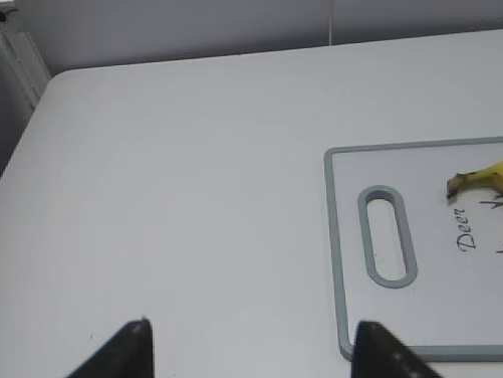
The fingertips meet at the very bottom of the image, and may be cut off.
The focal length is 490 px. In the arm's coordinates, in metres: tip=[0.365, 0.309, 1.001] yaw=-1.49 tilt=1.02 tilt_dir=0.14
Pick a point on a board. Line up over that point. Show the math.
Board: at (351, 252)
Where the gripper would land: below the image
Offset right in the image ≈ 0.068 m
Offset up in the image ≈ 0.196 m
Image right, in the arm's axes = (cos(yaw), sin(yaw)) = (cos(-1.49), sin(-1.49)) = (0.081, -0.997)
Image up, in the arm's axes = (-sin(yaw), cos(yaw)) = (0.997, 0.081)
Move = offset right × image right + offset up × image up = 0.068 × (0.081, -0.997) + 0.196 × (0.997, 0.081) = (0.201, -0.052) m
Target = tip + move = (0.365, 0.309) + (0.201, -0.052) = (0.566, 0.257) m
Length of the move = √(0.201² + (-0.052)²) = 0.208 m
Lined up before moving (within 0.02 m)? 0.208 ≥ 0.02, so no
